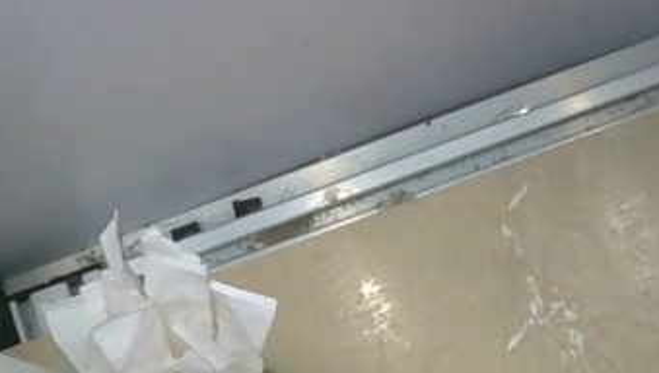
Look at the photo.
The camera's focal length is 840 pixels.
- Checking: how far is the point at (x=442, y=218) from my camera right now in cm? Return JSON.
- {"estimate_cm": 39.9}
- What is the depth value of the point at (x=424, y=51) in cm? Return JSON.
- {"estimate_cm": 36.3}
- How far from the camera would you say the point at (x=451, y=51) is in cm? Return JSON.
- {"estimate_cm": 37.3}
